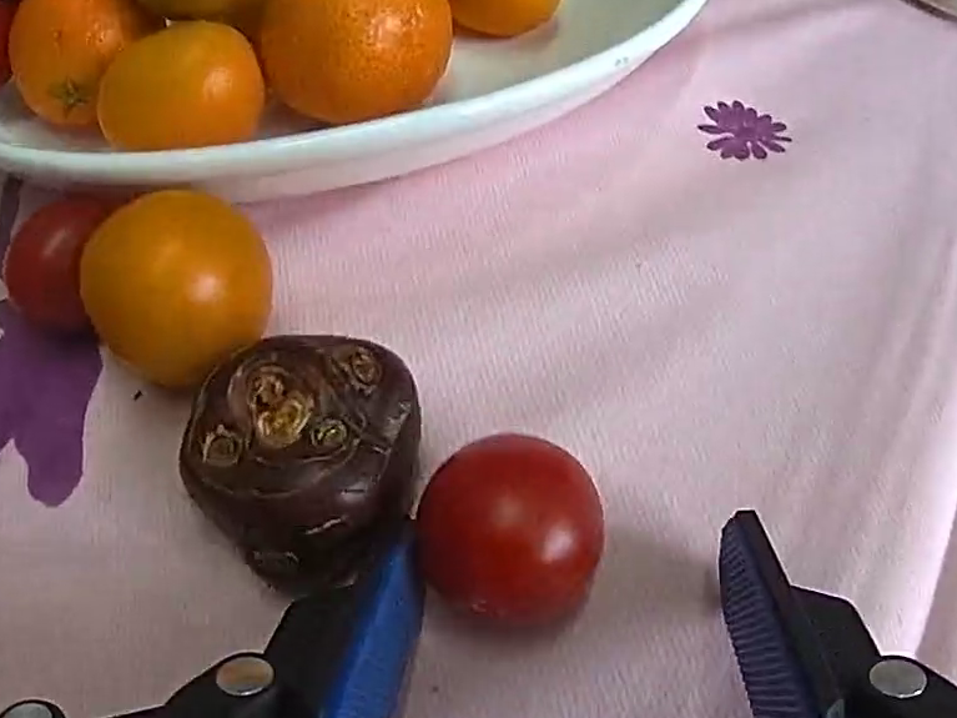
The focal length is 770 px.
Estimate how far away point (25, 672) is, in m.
0.102
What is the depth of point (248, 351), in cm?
12.3
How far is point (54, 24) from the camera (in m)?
0.144
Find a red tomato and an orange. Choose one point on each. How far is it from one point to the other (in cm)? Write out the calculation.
Red tomato: pixel (510, 520), depth ≈ 10.8 cm
Orange: pixel (358, 29), depth ≈ 15.4 cm
Offset across the image ≈ 10.1 cm
Depth offset = 15.4 − 10.8 = 4.6 cm
Total distance = √(offset across the image² + depth offset²) = √(10.1² + 4.6²) = 11.1 cm
